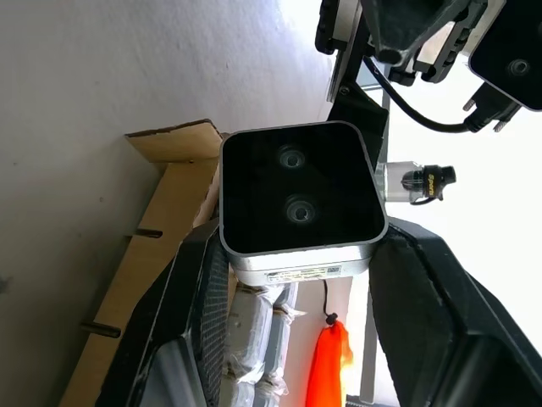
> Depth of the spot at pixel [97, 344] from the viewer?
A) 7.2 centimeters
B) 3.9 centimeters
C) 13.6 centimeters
C
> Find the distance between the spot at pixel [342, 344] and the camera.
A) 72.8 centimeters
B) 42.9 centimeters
B
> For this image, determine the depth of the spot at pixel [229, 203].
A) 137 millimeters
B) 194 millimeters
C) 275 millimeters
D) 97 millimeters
D
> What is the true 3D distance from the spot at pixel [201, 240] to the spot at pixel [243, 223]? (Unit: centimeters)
1.3 centimeters.
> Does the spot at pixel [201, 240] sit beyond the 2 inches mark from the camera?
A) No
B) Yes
B
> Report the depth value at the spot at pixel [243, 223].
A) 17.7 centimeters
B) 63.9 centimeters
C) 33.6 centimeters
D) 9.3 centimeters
D
